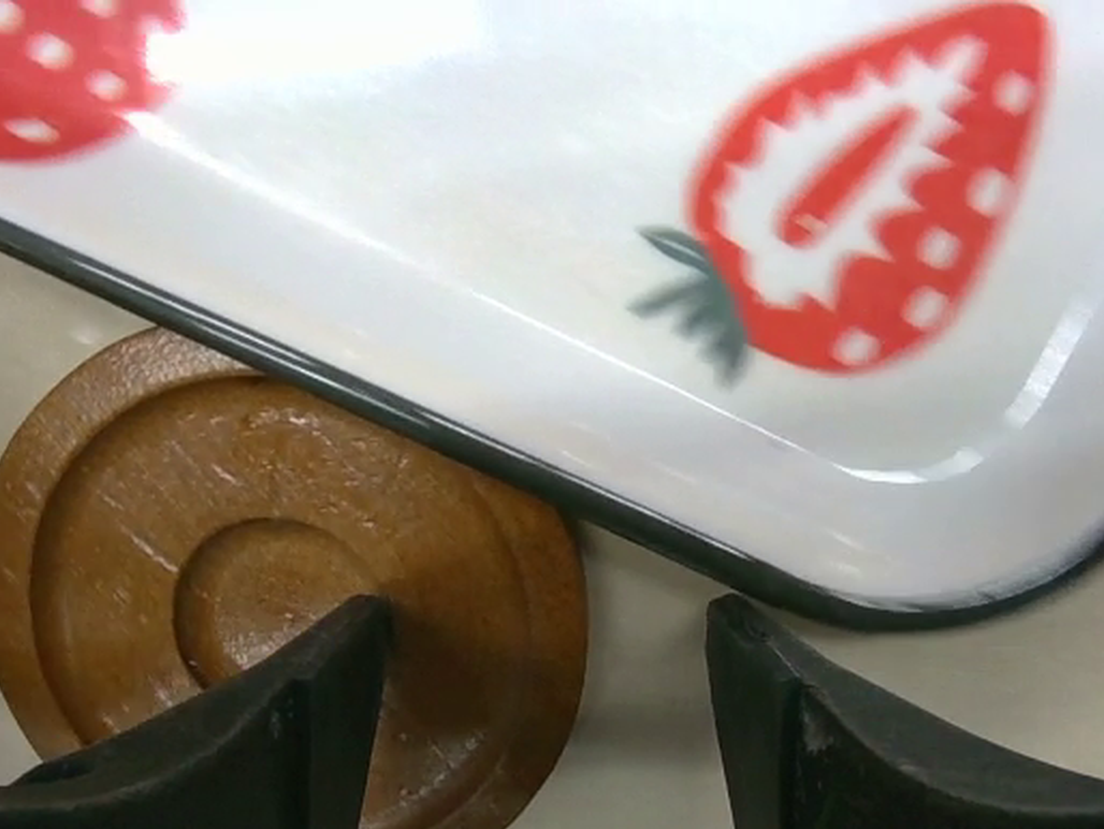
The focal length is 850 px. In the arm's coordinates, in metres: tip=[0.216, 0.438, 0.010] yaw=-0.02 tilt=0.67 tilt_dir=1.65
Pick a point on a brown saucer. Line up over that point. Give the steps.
Brown saucer: pixel (185, 505)
Where the gripper would land: (549, 616)
Error right in the image ≈ -0.059 m
Error up in the image ≈ 0.021 m
Image right, in the arm's axes = (cos(yaw), sin(yaw)) = (cos(-0.02), sin(-0.02)) = (1.000, -0.020)
Image up, in the arm's axes = (-sin(yaw), cos(yaw)) = (0.020, 1.000)
Move = error right × image right + error up × image up = -0.059 × (1.000, -0.020) + 0.021 × (0.020, 1.000) = (-0.059, 0.022) m
Goal = tip + move = (0.216, 0.438) + (-0.059, 0.022) = (0.157, 0.460) m
Length of the move = √((-0.059)² + 0.022²) = 0.063 m
Lined up before moving (within 0.02 m)? 0.063 ≥ 0.02, so no
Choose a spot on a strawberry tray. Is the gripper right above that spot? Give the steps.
Strawberry tray: pixel (830, 295)
Where the gripper would land: (549, 616)
Error right in the image ≈ 0.044 m
Error up in the image ≈ 0.054 m
Image right, in the arm's axes = (cos(yaw), sin(yaw)) = (cos(-0.02), sin(-0.02)) = (1.000, -0.020)
Image up, in the arm's axes = (-sin(yaw), cos(yaw)) = (0.020, 1.000)
Move = error right × image right + error up × image up = 0.044 × (1.000, -0.020) + 0.054 × (0.020, 1.000) = (0.045, 0.053) m
Goal = tip + move = (0.216, 0.438) + (0.045, 0.053) = (0.261, 0.491) m
Length of the move = √(0.045² + 0.053²) = 0.070 m
Lined up (within 0.02 m)? 0.070 ≥ 0.02, so no
